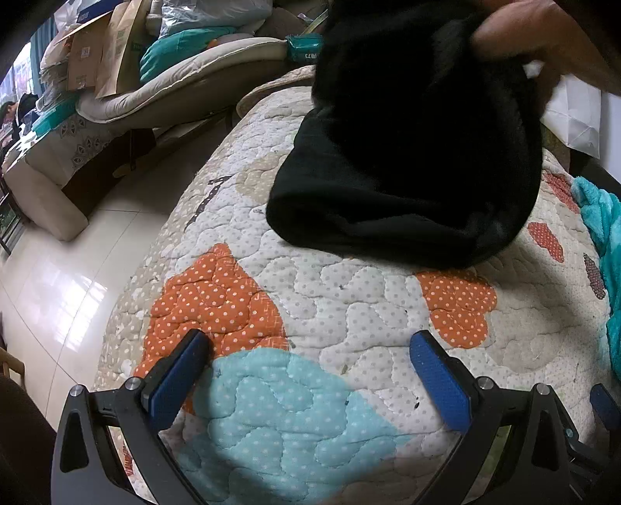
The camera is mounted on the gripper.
[request] Say the depth of pixel (117, 358).
(A) 104mm
(B) 66mm
[reply] A
[request] Is pixel (373, 386) in front of pixel (313, 261), as seen from the camera?
(A) No
(B) Yes
[reply] B
[request] Now determine: pixel (274, 126) or pixel (285, 326), which is farther from the camera?
(A) pixel (285, 326)
(B) pixel (274, 126)
[reply] B
[request] Less than 400mm between the lens and pixel (239, 134)?
(A) No
(B) Yes
[reply] B
[request] I'm wondering how far pixel (239, 134) is from pixel (156, 358).
(A) 467mm
(B) 868mm
(C) 135mm
(D) 251mm
[reply] D
[request] Depth estimate for pixel (156, 358), please.
(A) 61mm
(B) 99mm
[reply] B
